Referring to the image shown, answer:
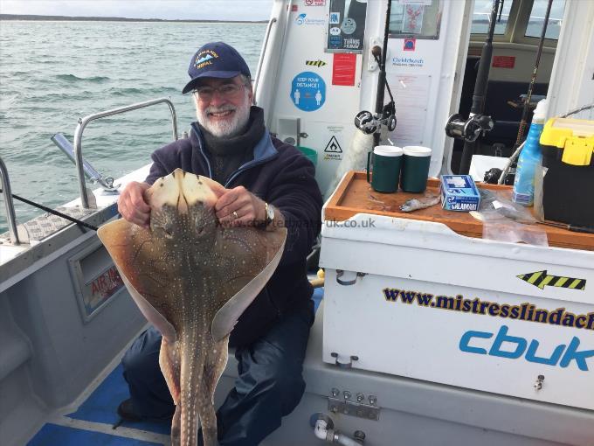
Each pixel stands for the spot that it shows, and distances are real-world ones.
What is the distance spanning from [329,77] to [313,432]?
332cm

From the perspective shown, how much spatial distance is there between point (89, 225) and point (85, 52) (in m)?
25.8

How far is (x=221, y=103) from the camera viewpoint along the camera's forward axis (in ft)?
7.96

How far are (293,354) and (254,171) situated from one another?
3.17 feet

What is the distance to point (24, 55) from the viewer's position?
2292cm

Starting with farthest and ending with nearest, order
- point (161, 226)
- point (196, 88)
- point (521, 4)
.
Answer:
1. point (521, 4)
2. point (196, 88)
3. point (161, 226)

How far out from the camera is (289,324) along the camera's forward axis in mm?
2225

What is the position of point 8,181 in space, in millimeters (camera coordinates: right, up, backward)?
(-1352, 194, -2049)

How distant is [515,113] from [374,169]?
16.4ft

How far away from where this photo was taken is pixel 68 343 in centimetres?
253

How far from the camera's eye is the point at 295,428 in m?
2.29

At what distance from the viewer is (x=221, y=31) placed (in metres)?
42.9

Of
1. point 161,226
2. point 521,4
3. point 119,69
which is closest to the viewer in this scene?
point 161,226

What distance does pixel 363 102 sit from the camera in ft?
12.7

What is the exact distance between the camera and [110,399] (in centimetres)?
262

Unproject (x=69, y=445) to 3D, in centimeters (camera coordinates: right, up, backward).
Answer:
(-121, -118, -232)

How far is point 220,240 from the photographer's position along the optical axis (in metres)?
1.52

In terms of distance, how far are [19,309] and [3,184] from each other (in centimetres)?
71

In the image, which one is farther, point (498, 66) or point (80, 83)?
point (80, 83)

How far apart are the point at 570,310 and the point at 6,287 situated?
96.9 inches

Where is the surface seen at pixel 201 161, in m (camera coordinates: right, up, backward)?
(-0.53, 0.34, -2.44)

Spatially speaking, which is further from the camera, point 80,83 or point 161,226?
point 80,83

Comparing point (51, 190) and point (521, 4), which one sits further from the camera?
point (51, 190)
